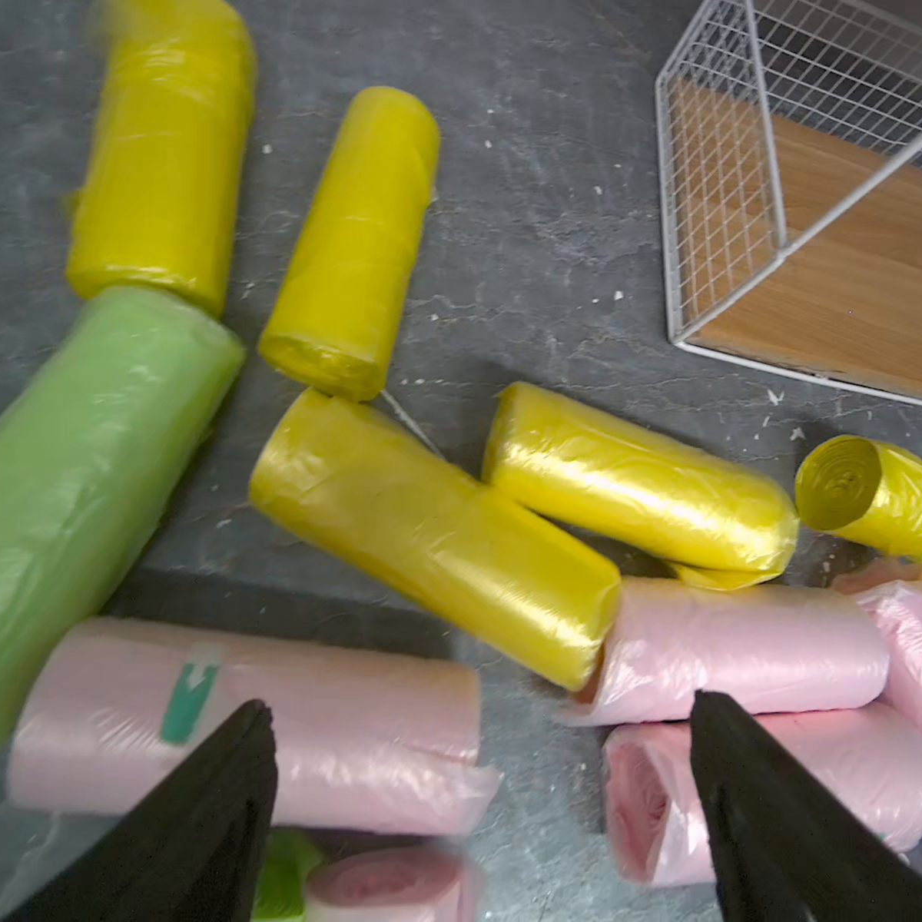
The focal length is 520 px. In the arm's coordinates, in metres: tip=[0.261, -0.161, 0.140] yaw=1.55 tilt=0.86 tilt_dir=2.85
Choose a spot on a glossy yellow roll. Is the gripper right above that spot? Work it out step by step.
Glossy yellow roll: pixel (435, 535)
Spot straight below the gripper: (411, 694)
Gap right in the picture ≈ 0.006 m
Gap up in the picture ≈ 0.049 m
Picture right, in the arm's axes = (cos(yaw), sin(yaw)) = (cos(1.55), sin(1.55)) = (0.021, 1.000)
Picture up, in the arm's axes = (-sin(yaw), cos(yaw)) = (-1.000, 0.021)
Move = gap right × picture right + gap up × picture up = 0.006 × (0.021, 1.000) + 0.049 × (-1.000, 0.021) = (-0.049, 0.007) m
Target = tip + move = (0.261, -0.161) + (-0.049, 0.007) = (0.212, -0.154) m
Distance to move = √((-0.049)² + 0.007²) = 0.049 m
Lined up (within 0.02 m)? 0.049 ≥ 0.02, so no
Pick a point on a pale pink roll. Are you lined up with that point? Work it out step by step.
Pale pink roll: pixel (346, 720)
Spot straight below the gripper: (411, 694)
Gap right in the picture ≈ -0.020 m
Gap up in the picture ≈ -0.006 m
Picture right, in the arm's axes = (cos(yaw), sin(yaw)) = (cos(1.55), sin(1.55)) = (0.021, 1.000)
Picture up, in the arm's axes = (-sin(yaw), cos(yaw)) = (-1.000, 0.021)
Move = gap right × picture right + gap up × picture up = -0.020 × (0.021, 1.000) + (-0.006) × (-1.000, 0.021) = (0.006, -0.020) m
Target = tip + move = (0.261, -0.161) + (0.006, -0.020) = (0.267, -0.181) m
Distance to move = √(0.006² + (-0.020)²) = 0.021 m
Lined up (within 0.02 m)? 0.021 ≥ 0.02, so no
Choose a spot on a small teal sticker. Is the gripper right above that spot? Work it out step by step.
Small teal sticker: pixel (193, 689)
Spot straight below the gripper: (411, 694)
Gap right in the picture ≈ -0.066 m
Gap up in the picture ≈ 0.004 m
Picture right, in the arm's axes = (cos(yaw), sin(yaw)) = (cos(1.55), sin(1.55)) = (0.021, 1.000)
Picture up, in the arm's axes = (-sin(yaw), cos(yaw)) = (-1.000, 0.021)
Move = gap right × picture right + gap up × picture up = -0.066 × (0.021, 1.000) + 0.004 × (-1.000, 0.021) = (-0.005, -0.066) m
Target = tip + move = (0.261, -0.161) + (-0.005, -0.066) = (0.256, -0.227) m
Distance to move = √((-0.005)² + (-0.066)²) = 0.066 m
Lined up (within 0.02 m)? 0.066 ≥ 0.02, so no
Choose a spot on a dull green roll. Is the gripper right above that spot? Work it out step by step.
Dull green roll: pixel (28, 520)
Spot straight below the gripper: (411, 694)
Gap right in the picture ≈ -0.119 m
Gap up in the picture ≈ 0.049 m
Picture right, in the arm's axes = (cos(yaw), sin(yaw)) = (cos(1.55), sin(1.55)) = (0.021, 1.000)
Picture up, in the arm's axes = (-sin(yaw), cos(yaw)) = (-1.000, 0.021)
Move = gap right × picture right + gap up × picture up = -0.119 × (0.021, 1.000) + 0.049 × (-1.000, 0.021) = (-0.051, -0.118) m
Target = tip + move = (0.261, -0.161) + (-0.051, -0.118) = (0.210, -0.279) m
Distance to move = √((-0.051)² + (-0.118)²) = 0.129 m
Lined up (within 0.02 m)? 0.129 ≥ 0.02, so no
